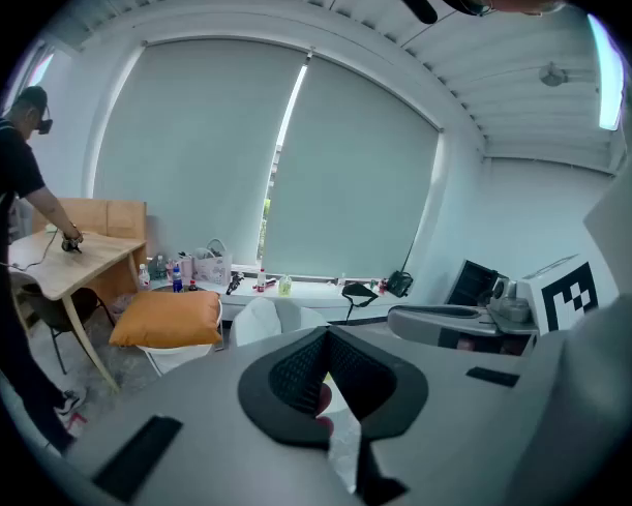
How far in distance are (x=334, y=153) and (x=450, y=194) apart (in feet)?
5.203

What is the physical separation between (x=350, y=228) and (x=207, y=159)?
4.403ft

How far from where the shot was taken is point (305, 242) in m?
1.372

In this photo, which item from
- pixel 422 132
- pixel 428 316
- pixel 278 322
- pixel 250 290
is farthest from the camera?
pixel 422 132

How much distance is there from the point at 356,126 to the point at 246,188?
1108 millimetres

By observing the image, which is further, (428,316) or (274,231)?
(274,231)

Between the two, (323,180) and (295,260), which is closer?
(323,180)

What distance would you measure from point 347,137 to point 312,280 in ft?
4.662

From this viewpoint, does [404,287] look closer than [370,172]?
No

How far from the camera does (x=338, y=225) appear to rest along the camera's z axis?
4.666 feet

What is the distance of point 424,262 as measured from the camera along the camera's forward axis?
5.644 ft

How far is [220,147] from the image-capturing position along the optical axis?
3.148 ft

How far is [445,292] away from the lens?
2.207 meters

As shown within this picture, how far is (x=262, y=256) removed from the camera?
128.6 centimetres

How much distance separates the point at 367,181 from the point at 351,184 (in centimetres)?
18.9

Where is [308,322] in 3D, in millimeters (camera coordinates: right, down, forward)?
(-59, 537, 1153)

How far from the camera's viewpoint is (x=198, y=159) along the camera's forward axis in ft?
3.055

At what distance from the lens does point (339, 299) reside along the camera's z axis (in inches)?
56.91

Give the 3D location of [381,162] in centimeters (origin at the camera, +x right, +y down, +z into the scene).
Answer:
(63.7, -89.8, 135.4)

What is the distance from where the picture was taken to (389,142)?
4.289ft

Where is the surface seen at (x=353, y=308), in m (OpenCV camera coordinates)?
(0.386, 0.587, 1.554)

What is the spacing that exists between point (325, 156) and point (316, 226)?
59.7cm

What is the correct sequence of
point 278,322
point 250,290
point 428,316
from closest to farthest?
point 428,316 → point 278,322 → point 250,290
